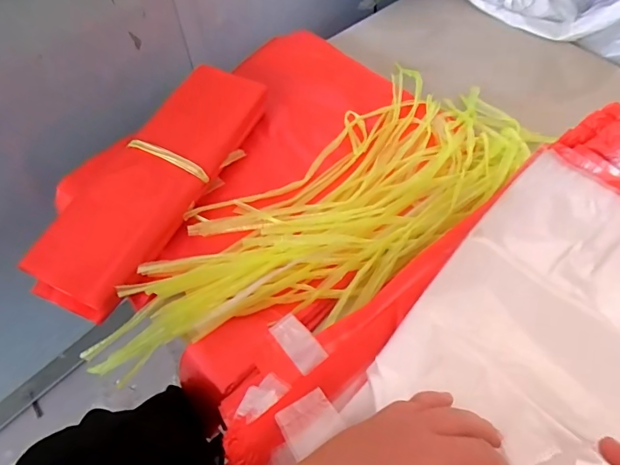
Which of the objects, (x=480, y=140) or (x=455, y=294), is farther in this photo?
(x=480, y=140)

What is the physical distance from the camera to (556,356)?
34.1 cm

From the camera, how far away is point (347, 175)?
0.55 m

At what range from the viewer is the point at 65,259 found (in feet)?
1.45

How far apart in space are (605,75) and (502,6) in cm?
21.3

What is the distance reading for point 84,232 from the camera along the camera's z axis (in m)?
0.43

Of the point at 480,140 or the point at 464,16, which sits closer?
the point at 480,140

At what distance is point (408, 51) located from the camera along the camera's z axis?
80.9 cm

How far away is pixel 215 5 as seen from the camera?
2.273 feet

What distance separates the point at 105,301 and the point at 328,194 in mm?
280

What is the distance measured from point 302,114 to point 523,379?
0.45 metres

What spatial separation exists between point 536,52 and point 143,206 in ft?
2.37

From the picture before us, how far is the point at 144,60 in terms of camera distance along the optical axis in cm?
60.5

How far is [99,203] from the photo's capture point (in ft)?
1.52

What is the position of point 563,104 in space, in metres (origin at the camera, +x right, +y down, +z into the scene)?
(0.468, -0.235, 0.778)

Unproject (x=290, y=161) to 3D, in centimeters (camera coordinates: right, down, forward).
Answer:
(-2.6, -9.7, 57.9)

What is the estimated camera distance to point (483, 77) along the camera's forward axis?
802mm

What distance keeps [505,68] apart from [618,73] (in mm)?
177

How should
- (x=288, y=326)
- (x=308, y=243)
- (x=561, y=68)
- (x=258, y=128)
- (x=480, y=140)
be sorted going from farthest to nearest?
(x=561, y=68) > (x=258, y=128) > (x=480, y=140) > (x=308, y=243) > (x=288, y=326)

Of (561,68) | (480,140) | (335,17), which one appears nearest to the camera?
(480,140)

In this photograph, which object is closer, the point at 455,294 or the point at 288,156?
the point at 455,294

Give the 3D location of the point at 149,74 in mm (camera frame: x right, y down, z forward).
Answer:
(-241, -237, 635)

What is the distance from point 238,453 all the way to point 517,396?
0.21 m
